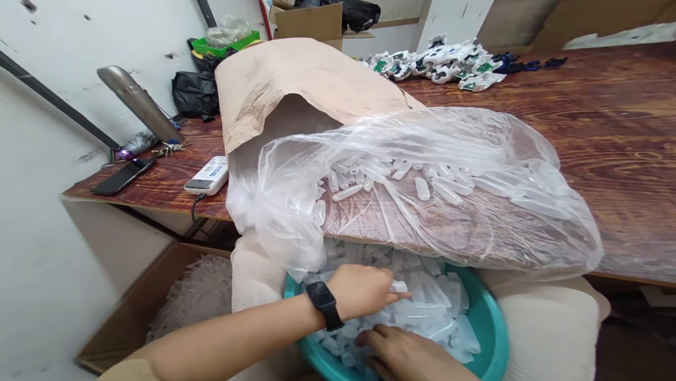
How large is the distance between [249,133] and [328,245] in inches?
11.22

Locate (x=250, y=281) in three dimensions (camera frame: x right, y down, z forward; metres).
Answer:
(-0.142, 0.197, 0.293)

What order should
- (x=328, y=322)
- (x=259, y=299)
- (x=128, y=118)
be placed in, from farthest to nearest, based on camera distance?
(x=128, y=118), (x=259, y=299), (x=328, y=322)

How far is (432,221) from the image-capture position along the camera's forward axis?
341 millimetres

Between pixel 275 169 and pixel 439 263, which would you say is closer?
pixel 275 169

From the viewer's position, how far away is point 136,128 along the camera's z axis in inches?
21.86

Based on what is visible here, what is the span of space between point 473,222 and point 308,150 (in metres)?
0.293

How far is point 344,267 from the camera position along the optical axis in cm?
29.9

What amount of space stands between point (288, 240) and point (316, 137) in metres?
0.199

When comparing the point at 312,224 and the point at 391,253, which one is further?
the point at 391,253

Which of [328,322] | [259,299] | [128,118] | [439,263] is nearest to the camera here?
[328,322]

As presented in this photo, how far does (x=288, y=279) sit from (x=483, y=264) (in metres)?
0.277

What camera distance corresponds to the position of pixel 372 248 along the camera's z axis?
14.99 inches

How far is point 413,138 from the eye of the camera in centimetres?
34.3

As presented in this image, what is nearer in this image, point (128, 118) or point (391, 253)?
point (391, 253)

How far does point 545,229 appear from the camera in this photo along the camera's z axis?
0.339m

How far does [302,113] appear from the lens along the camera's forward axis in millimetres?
452

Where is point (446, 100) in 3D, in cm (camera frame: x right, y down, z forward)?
(32.0, -35.9, 71.3)

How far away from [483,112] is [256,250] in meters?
0.470

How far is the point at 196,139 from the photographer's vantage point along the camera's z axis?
0.580 metres

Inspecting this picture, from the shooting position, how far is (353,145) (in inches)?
12.11

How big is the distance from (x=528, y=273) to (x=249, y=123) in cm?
48.7

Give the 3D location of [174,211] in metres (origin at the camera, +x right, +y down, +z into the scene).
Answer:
(-0.339, 0.056, 0.354)
